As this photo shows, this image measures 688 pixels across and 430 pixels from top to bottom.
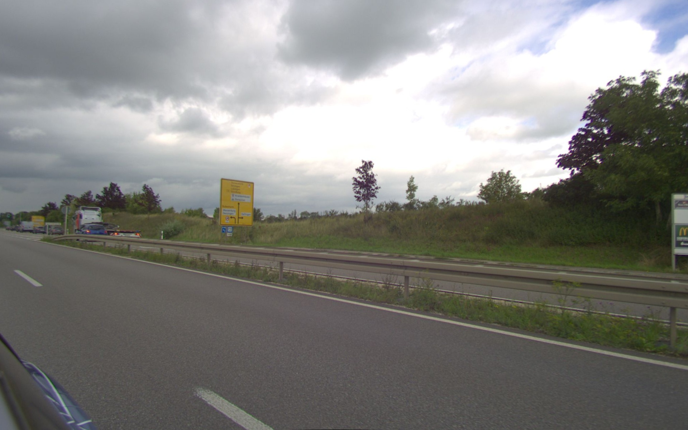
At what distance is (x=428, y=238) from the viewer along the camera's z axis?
86.6 ft

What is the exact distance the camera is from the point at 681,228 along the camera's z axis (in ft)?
59.5

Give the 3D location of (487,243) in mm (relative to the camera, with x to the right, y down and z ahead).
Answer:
(9818, 1915, 23637)

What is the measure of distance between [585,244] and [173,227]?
40.7 meters

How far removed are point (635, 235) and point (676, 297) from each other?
1839 cm

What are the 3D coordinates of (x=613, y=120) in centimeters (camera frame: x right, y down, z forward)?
(1427, -469, 1857)

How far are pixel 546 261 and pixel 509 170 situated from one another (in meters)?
13.0

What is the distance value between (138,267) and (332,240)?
20.3 m

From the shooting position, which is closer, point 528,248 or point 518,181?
point 528,248

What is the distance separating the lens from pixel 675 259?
16795 mm

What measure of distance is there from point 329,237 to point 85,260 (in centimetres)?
1990

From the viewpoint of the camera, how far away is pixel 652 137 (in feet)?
55.6

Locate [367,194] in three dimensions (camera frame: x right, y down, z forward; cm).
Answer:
(254, -168, 3212)

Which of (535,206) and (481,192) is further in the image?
(481,192)

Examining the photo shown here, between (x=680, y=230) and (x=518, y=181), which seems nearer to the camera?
(x=680, y=230)

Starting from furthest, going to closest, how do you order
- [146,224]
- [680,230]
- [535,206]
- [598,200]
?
[146,224], [535,206], [598,200], [680,230]

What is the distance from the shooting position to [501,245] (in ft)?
75.4

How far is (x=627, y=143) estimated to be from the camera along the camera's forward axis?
62.4ft

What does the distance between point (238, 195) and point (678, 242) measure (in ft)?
103

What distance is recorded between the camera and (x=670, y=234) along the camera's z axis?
17.9m

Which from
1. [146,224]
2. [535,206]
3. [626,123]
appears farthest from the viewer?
[146,224]

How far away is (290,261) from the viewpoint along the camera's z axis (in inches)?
357

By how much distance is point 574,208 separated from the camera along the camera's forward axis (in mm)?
22571
